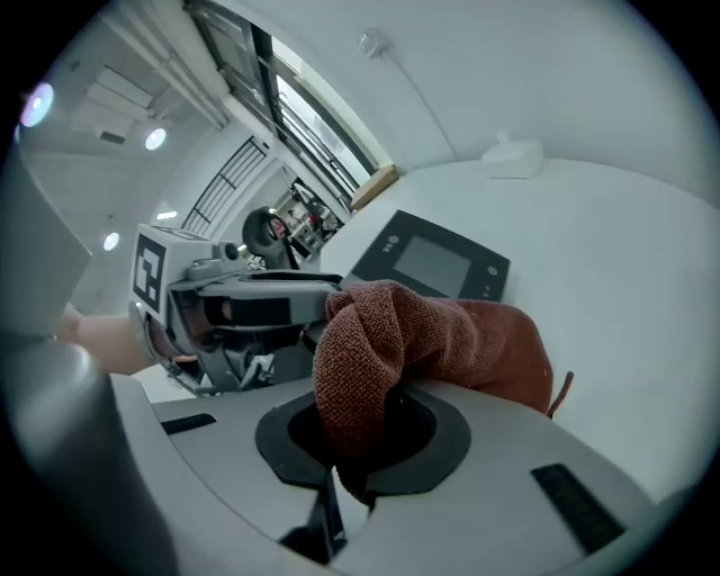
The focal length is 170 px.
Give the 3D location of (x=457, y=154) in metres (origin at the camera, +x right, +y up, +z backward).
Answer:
(0.320, 0.456, -0.466)

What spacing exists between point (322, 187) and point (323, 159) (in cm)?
122.6

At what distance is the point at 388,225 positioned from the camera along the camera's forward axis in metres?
0.16

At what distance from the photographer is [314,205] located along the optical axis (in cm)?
324.7

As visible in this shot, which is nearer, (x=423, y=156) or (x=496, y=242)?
(x=496, y=242)

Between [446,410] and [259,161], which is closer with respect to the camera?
[446,410]

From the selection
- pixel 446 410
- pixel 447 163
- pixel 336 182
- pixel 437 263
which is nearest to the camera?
pixel 446 410

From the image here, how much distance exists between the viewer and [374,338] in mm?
70

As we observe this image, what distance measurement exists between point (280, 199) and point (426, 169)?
4.22 meters

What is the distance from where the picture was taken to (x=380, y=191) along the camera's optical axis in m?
0.81

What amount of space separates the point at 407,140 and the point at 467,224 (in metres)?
0.59

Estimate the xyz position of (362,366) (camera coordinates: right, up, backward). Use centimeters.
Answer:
(-0.1, -3.2, -6.3)

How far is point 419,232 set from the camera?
0.16 meters

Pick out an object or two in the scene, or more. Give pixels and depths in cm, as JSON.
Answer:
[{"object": "rust-red cloth", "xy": [423, 336], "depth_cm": 8.4}]

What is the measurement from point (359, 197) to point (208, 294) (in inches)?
35.23

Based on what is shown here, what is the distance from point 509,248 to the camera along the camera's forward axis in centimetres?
17.8

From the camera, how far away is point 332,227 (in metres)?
3.57

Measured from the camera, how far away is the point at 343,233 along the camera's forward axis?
2.361ft
